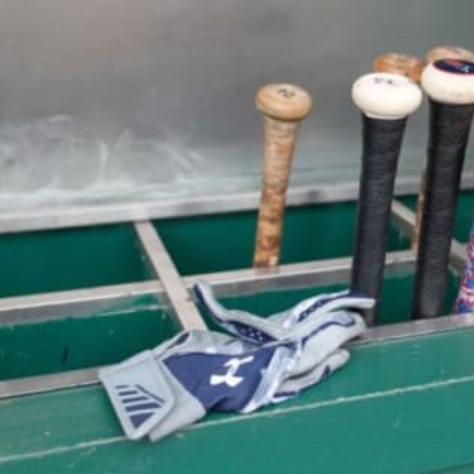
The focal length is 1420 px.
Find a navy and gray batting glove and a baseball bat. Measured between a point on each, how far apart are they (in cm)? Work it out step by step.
Navy and gray batting glove: pixel (233, 363), depth ≈ 105.0 cm
Baseball bat: pixel (443, 171), depth ≈ 114.6 cm
Gap in the image plane ≈ 21.8 cm
Depth gap = 114.6 - 105.0 = 9.6 cm
Straight-line distance = √(gap in the image plane² + depth gap²) = √(21.8² + 9.6²) = 23.8 cm
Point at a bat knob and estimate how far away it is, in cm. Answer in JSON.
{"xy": [386, 95], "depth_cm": 108.5}
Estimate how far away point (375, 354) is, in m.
1.103
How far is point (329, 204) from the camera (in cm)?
154.8
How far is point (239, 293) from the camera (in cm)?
131.2
